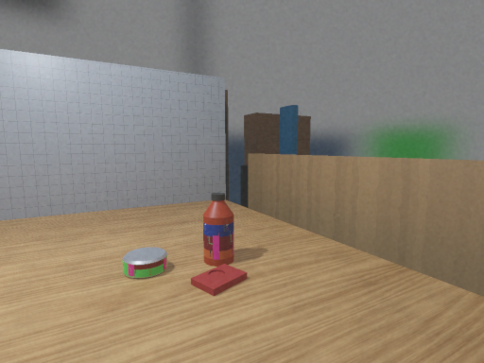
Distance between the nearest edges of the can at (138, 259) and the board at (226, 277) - 0.08 m
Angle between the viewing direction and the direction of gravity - 83 degrees
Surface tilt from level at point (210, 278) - 6 degrees
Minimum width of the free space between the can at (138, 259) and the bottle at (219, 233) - 0.08 m
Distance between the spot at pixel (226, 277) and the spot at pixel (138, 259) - 0.17 m
